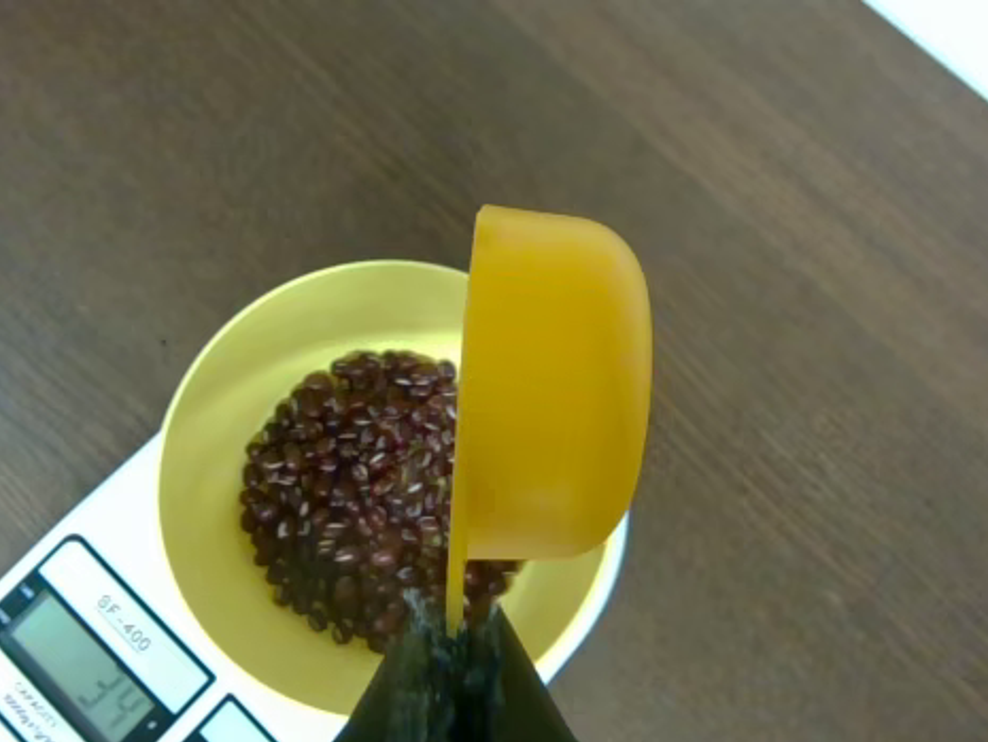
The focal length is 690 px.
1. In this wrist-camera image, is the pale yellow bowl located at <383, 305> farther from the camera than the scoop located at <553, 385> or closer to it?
farther
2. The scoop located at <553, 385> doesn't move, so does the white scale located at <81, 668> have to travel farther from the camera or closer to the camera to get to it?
closer
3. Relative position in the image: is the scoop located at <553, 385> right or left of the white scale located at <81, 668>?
right
